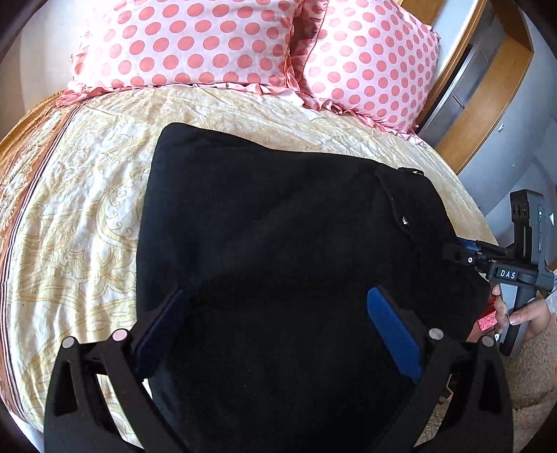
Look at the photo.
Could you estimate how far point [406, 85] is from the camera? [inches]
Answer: 16.2 inches.
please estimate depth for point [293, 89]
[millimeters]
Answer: 379 millimeters.
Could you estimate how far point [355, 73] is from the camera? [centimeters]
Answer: 38.7 centimeters.
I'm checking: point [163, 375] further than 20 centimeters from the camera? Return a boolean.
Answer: False
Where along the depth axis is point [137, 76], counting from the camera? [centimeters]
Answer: 27.0 centimeters.
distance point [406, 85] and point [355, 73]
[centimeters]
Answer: 16.3 centimeters.
